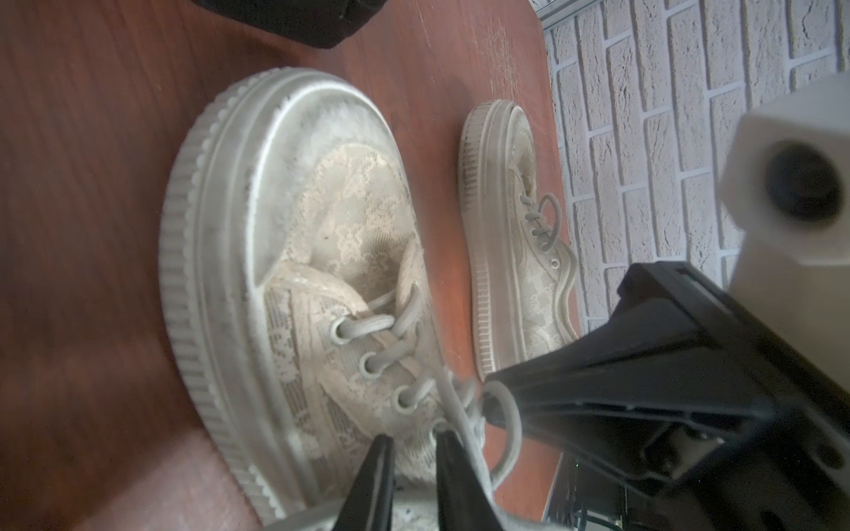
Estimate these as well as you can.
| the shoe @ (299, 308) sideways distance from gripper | left by 4 cm |
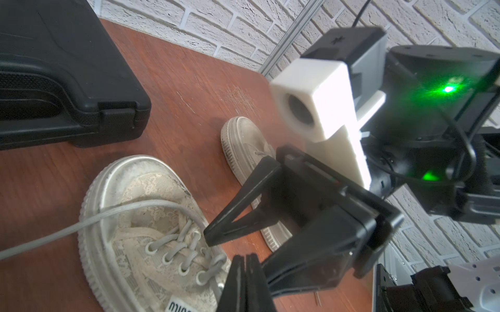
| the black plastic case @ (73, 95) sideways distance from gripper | left by 15 cm |
